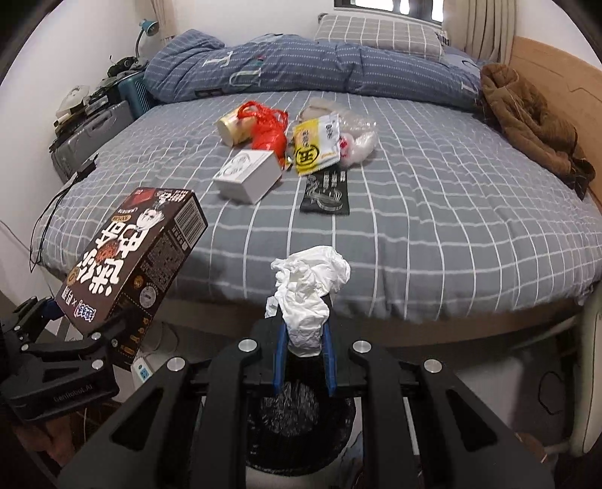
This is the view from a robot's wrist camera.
**Question:** What's the depth to the yellow packet @ (316, 145), in mm? No need to be exact.
**Answer:** 346

**Question:** What's the depth of the white box @ (248, 175) in this frame, in mm? No need to be exact.
**Answer:** 275

**Question:** Which sits further from the lens, the black bin @ (297, 425) or the blue duvet @ (320, 68)?
**Answer:** blue duvet

**Question:** From where this photo was taken, how far away is the crumpled white tissue @ (307, 290), in mm? No need to be exact.
**Answer:** 110

**Question:** Depth-wise, which is further back, the red bag @ (269, 130) or the black wrapper @ (326, 192)?
**Answer:** red bag

**Question:** Find the depth of the point at (460, 221). (in mm) No need to be exact.
**Answer:** 280

**Question:** What's the z-distance of the tipped cup @ (233, 126) from the camera, in mm? No need to be exact.
**Answer:** 388

**Question:** Let me know the depth of the point at (239, 246). (in mm) No need to be exact.
**Answer:** 260

